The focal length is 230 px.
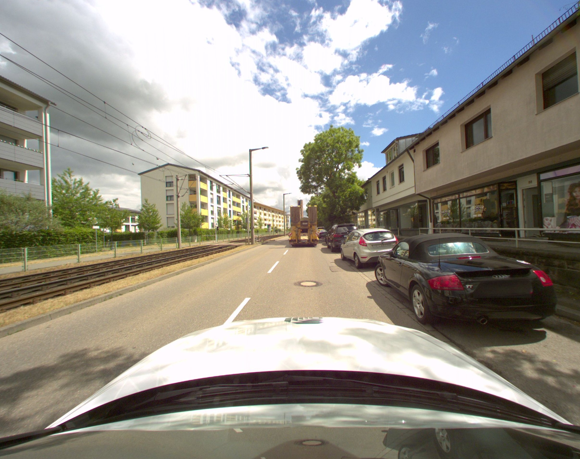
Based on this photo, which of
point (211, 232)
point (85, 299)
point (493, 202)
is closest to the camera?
point (85, 299)

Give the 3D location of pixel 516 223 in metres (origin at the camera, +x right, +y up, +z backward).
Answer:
(9.38, 0.25, -9.21)

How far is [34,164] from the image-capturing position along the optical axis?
20766 mm

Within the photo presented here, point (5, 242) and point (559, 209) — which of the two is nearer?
point (559, 209)

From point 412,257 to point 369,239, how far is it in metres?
4.28

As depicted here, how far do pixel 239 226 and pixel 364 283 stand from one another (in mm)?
65286

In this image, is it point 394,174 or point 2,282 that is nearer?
point 2,282

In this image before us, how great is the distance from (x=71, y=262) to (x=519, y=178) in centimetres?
2198

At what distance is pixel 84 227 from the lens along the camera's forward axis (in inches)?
969

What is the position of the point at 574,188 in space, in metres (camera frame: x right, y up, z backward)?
(9.27, 1.31, -7.15)

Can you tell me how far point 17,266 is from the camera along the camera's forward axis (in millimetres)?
13106

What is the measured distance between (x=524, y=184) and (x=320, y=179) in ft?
59.5

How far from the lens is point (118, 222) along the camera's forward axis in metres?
22.6

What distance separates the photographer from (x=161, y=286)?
6687 millimetres

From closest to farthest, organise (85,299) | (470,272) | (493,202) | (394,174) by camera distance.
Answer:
(470,272) → (85,299) → (493,202) → (394,174)

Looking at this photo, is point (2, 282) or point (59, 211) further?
point (59, 211)

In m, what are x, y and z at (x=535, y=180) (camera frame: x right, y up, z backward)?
(9.05, 1.78, -8.14)

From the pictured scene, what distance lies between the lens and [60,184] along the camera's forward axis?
2516cm

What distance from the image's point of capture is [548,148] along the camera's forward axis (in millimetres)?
6798

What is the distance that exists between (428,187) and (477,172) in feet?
12.8

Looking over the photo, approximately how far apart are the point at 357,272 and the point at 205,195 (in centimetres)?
4865

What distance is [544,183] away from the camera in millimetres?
8094

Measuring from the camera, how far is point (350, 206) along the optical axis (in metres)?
28.0
